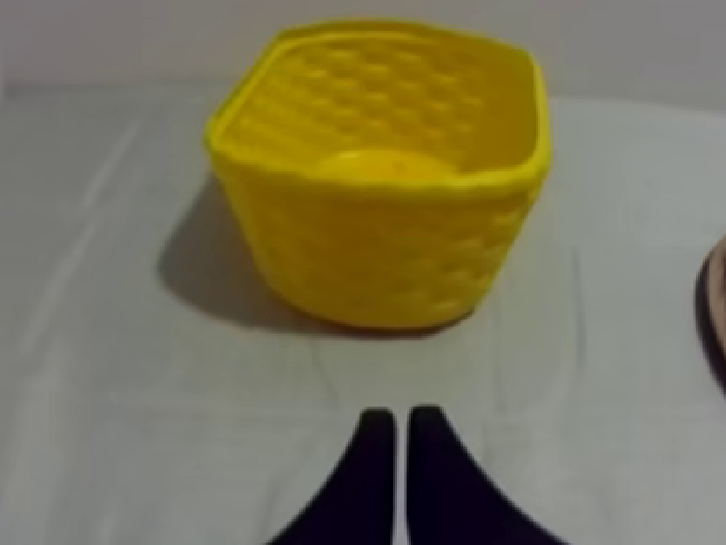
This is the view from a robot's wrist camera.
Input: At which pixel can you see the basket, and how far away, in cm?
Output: column 383, row 251, 34.8 centimeters
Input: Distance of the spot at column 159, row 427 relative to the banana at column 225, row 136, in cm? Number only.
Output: not found
